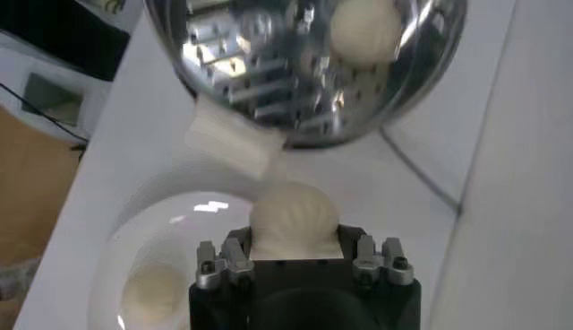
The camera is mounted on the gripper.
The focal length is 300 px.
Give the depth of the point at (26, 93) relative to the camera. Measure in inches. 35
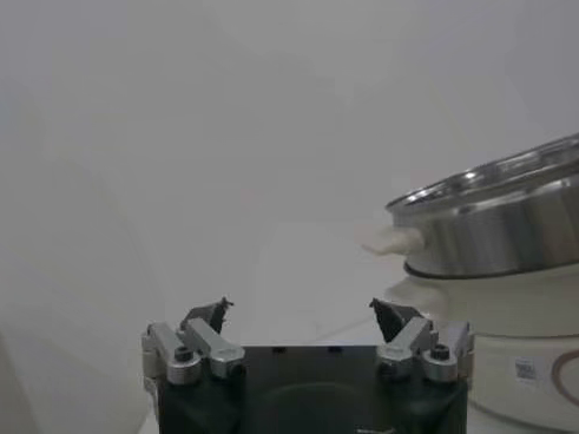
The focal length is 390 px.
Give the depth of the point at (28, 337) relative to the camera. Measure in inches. 25
